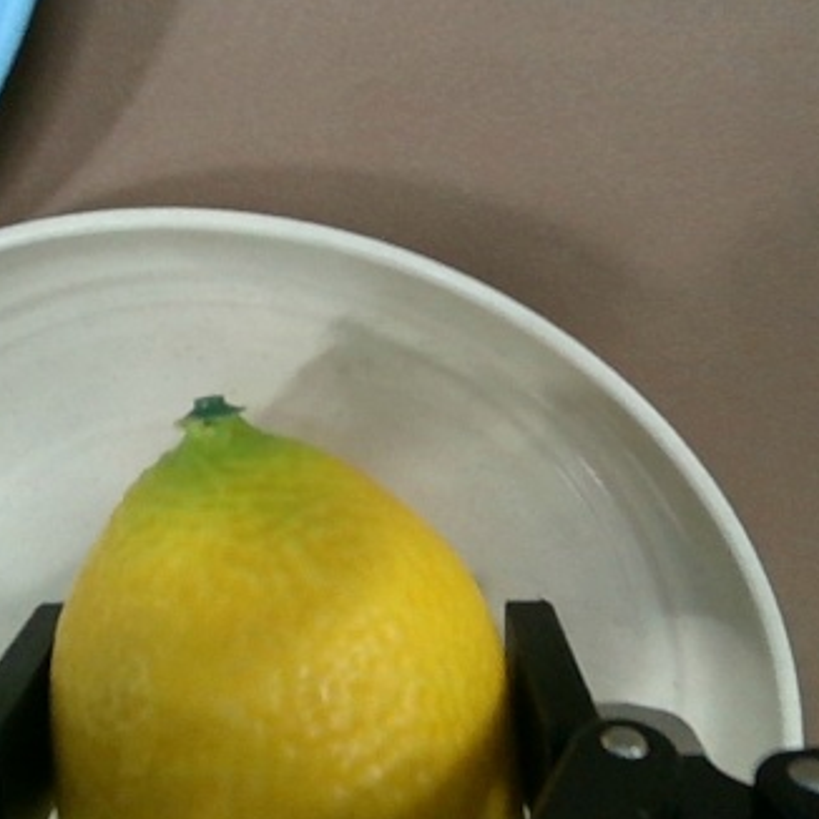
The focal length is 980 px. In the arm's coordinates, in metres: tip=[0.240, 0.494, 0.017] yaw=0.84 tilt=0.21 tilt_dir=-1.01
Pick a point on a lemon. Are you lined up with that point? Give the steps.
Lemon: at (285, 704)
Where the gripper would land: (308, 563)
Offset right in the picture ≈ 0.004 m
Offset up in the picture ≈ 0.028 m, after correcting for the viewing angle (in raw pixels, the point is below the landing spot)
Picture right, in the arm's axes = (cos(yaw), sin(yaw)) = (cos(0.84), sin(0.84)) = (0.667, 0.745)
Picture up, in the arm's axes = (-sin(yaw), cos(yaw)) = (-0.745, 0.667)
Move = offset right × picture right + offset up × picture up = 0.004 × (0.667, 0.745) + 0.028 × (-0.745, 0.667) = (-0.018, 0.022) m
Goal = tip + move = (0.240, 0.494) + (-0.018, 0.022) = (0.222, 0.516) m
Length of the move = √((-0.018)² + 0.022²) = 0.028 m
Lined up (within 0.02 m)? 0.028 ≥ 0.02, so no
